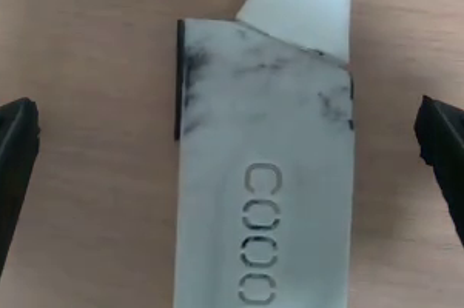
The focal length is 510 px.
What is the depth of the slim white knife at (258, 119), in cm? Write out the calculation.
Actual size ~ 4.8 cm
Edges: (178, 116), (352, 124)
Size in pixels = sqrt((352 - 178)**2 + (124 - 116)**2) = 174 px
Depth = focal length * actual size / size in pixels = 510 * 4.8 / 174 = 14.1 cm
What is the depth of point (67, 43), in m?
0.158
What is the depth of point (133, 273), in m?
0.152
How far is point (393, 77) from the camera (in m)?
0.161
